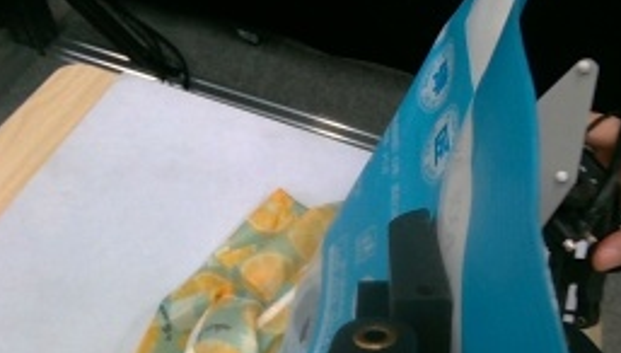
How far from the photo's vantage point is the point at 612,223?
11.29 inches

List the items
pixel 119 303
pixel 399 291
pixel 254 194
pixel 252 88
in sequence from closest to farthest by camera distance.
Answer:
pixel 399 291 → pixel 119 303 → pixel 254 194 → pixel 252 88

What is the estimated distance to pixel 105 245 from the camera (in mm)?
450

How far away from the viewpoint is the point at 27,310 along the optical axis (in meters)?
0.41

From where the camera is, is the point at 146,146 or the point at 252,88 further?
the point at 252,88

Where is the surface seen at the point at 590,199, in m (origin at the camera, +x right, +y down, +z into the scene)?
(0.155, 0.012, 0.273)

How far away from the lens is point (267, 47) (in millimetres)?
1595

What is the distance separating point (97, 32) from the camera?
5.048 ft

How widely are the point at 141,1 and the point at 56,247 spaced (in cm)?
129.2

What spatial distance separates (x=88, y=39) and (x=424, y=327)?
1622mm

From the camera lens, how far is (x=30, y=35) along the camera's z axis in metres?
1.45

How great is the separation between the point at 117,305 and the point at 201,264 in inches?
2.74

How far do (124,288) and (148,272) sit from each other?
22 mm

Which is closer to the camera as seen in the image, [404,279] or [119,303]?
[404,279]

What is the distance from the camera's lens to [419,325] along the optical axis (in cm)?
7.8

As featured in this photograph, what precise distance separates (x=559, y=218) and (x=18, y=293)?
39.0cm

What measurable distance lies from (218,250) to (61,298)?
0.394 ft

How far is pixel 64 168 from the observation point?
49.2 centimetres

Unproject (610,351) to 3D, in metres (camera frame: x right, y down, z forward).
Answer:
(0.714, 0.416, 1.138)

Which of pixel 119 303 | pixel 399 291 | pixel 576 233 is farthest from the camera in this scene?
pixel 119 303

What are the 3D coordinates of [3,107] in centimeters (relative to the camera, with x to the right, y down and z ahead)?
(-71.3, -15.7, 135.6)

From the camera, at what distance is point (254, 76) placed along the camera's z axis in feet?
4.99
